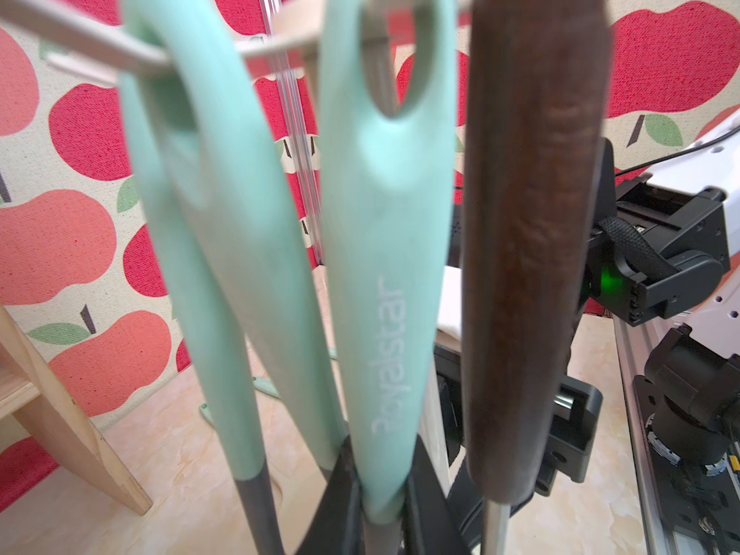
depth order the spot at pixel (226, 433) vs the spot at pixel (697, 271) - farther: spot at pixel (697, 271)
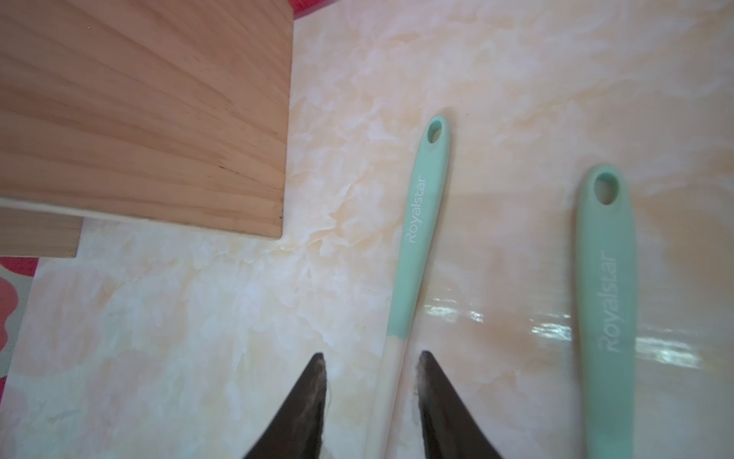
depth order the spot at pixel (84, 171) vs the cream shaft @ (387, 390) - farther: cream shaft @ (387, 390)
